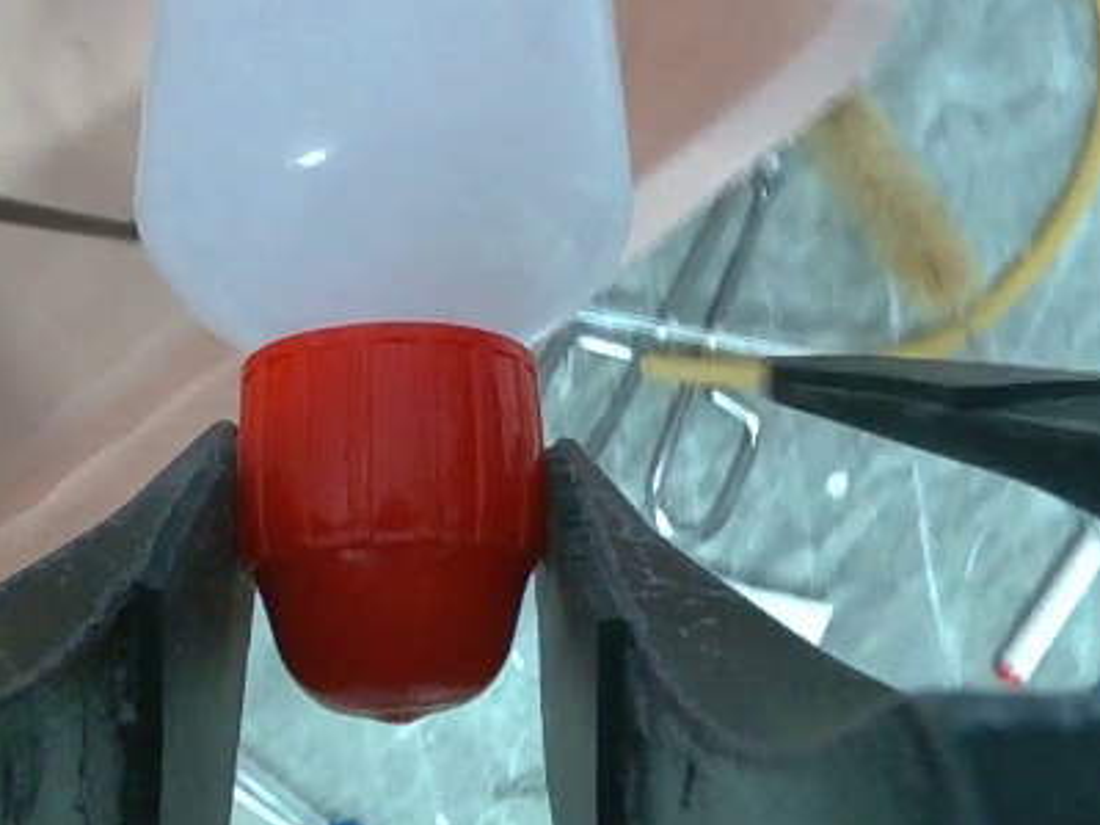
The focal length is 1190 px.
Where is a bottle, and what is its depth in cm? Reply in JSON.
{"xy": [381, 208], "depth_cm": 12.3}
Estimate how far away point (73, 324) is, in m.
0.340
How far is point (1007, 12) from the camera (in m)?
0.373
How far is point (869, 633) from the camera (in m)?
0.393
